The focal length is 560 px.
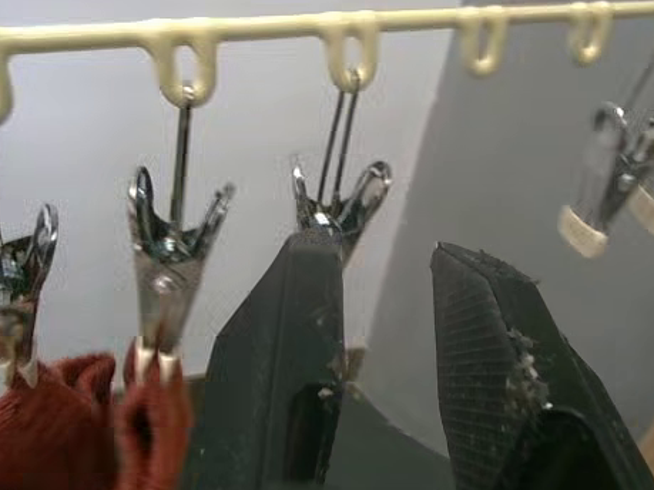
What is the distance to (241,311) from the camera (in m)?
0.079

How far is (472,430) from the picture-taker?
0.076m

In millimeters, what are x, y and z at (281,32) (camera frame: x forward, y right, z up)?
(158, -13, 60)

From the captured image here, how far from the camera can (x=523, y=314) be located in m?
0.076

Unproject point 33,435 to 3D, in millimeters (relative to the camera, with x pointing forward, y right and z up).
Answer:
(147, -75, -48)

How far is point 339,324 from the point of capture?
74 mm

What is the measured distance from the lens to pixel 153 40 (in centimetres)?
14.1

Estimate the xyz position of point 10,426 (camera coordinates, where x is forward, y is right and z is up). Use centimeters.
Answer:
(14.5, -7.9, -4.6)

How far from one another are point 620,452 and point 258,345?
1.72 inches

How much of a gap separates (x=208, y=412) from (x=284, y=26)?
12.2cm

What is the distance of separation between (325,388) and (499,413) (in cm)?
2.2

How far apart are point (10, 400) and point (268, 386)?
0.113 metres

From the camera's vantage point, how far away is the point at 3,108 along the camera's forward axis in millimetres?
152

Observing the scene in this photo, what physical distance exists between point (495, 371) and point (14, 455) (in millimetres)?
129

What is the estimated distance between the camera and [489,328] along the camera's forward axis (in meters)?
0.077

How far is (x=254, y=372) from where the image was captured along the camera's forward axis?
68 mm

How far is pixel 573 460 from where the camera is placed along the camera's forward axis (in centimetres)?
6.5
